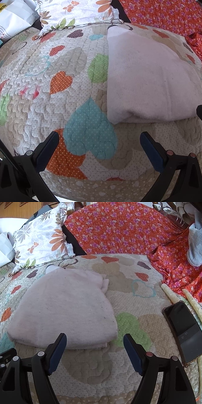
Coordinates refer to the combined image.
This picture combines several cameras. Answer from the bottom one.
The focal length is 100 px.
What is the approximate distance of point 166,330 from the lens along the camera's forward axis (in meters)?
0.175

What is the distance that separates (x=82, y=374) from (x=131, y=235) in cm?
63.8

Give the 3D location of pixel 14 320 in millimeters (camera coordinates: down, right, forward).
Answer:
(32, -174, 133)

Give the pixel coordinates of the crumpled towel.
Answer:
(199, 244)

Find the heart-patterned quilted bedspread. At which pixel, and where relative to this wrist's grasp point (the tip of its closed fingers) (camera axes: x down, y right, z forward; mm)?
[135,289], offset (-88, 114, 156)

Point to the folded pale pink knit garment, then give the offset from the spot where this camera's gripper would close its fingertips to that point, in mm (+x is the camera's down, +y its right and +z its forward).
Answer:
(65,309), offset (-34, -53, 27)

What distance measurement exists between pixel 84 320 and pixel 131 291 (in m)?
0.183

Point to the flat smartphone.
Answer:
(185, 334)

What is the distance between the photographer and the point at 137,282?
309 millimetres

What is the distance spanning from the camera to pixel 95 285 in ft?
0.634

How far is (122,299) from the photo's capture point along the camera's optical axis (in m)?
0.248

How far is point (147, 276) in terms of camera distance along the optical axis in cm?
33.7

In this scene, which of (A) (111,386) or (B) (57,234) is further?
(B) (57,234)

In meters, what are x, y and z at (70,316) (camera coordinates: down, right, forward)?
(0.022, -0.049, 0.146)

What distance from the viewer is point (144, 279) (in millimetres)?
323

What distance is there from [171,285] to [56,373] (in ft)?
1.425

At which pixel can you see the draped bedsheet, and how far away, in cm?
[112,229], 43.0 cm

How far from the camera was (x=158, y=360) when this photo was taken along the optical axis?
6.2 centimetres

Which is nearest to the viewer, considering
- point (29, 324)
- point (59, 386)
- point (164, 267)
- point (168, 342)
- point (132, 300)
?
point (59, 386)

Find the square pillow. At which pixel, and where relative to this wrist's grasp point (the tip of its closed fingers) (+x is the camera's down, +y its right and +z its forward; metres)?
[42,239], offset (-0.407, -0.310, 0.241)

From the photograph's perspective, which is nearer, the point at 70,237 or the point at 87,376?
the point at 87,376

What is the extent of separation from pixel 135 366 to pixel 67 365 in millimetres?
109

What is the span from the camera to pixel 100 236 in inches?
18.12
